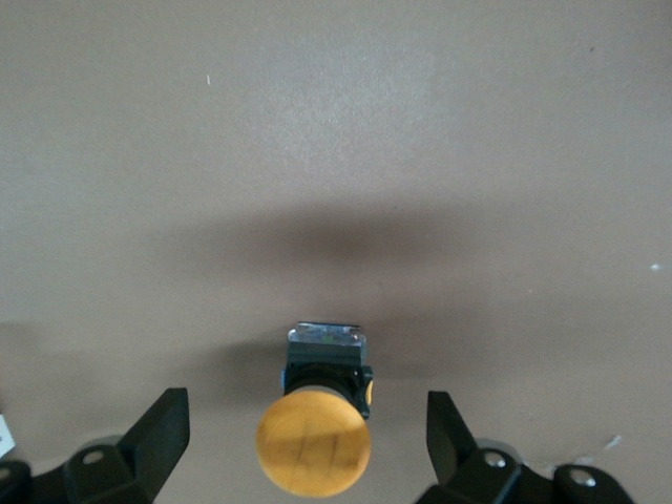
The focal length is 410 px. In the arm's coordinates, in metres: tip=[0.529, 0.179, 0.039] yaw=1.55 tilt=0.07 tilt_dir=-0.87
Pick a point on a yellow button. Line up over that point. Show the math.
Yellow button: pixel (315, 441)
Where the gripper would land: (311, 401)
Gap right in the image ≈ 0.005 m
Gap up in the image ≈ 0.002 m
Image right, in the arm's axes = (cos(yaw), sin(yaw)) = (cos(1.55), sin(1.55)) = (0.021, 1.000)
Image up, in the arm's axes = (-sin(yaw), cos(yaw)) = (-1.000, 0.021)
Move = gap right × image right + gap up × image up = 0.005 × (0.021, 1.000) + 0.002 × (-1.000, 0.021) = (-0.002, 0.005) m
Target = tip + move = (0.529, 0.179) + (-0.002, 0.005) = (0.527, 0.184) m
Distance to move = √((-0.002)² + 0.005²) = 0.005 m
Lined up to begin with (within 0.02 m)? 0.005 < 0.02, so yes
